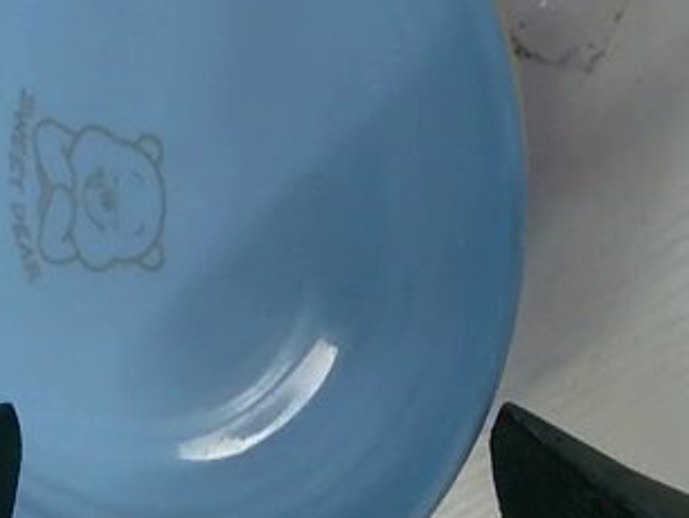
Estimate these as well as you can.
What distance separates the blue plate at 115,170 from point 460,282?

Roughly 8.3 cm in a straight line.

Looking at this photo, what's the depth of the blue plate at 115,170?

Estimated at 20.2 cm.

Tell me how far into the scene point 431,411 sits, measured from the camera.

The camera is 17.9 cm from point 431,411.

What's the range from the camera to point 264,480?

Looks like 20.0 cm.

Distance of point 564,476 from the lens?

Somewhere near 11.6 cm.

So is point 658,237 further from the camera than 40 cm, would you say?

no

